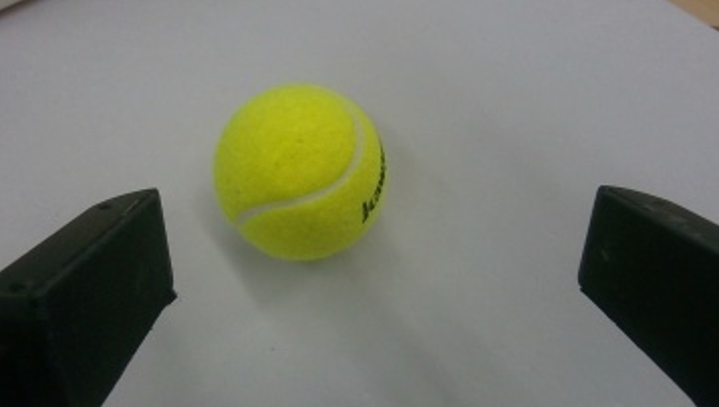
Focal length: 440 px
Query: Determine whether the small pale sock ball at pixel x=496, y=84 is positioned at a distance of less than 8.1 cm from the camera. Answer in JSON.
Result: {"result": null}
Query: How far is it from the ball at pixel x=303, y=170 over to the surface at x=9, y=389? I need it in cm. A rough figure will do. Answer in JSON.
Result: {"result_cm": 10}
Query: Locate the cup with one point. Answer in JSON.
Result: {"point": null}
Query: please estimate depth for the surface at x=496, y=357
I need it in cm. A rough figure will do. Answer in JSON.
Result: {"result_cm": 17}
